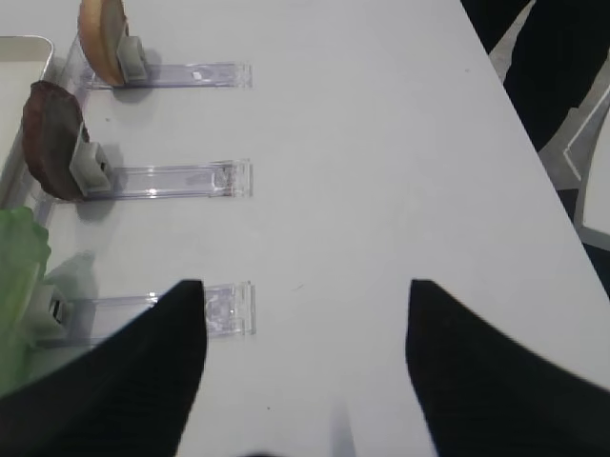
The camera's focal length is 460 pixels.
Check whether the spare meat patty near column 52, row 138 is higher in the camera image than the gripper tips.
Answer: Yes.
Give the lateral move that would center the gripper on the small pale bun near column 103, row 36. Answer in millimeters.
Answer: Left: 177 millimeters.
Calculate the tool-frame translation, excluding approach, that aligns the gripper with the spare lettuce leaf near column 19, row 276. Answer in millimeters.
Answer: Left: 178 millimeters; down: 75 millimeters.
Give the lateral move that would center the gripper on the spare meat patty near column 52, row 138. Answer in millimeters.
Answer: Left: 182 millimeters.
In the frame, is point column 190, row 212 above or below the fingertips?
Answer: Above.
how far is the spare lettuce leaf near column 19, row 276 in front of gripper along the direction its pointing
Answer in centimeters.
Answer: About 15.3 centimeters.
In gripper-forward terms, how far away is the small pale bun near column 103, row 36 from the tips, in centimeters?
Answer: About 33.8 centimeters.
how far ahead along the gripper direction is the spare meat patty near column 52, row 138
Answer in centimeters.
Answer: About 23.1 centimeters.
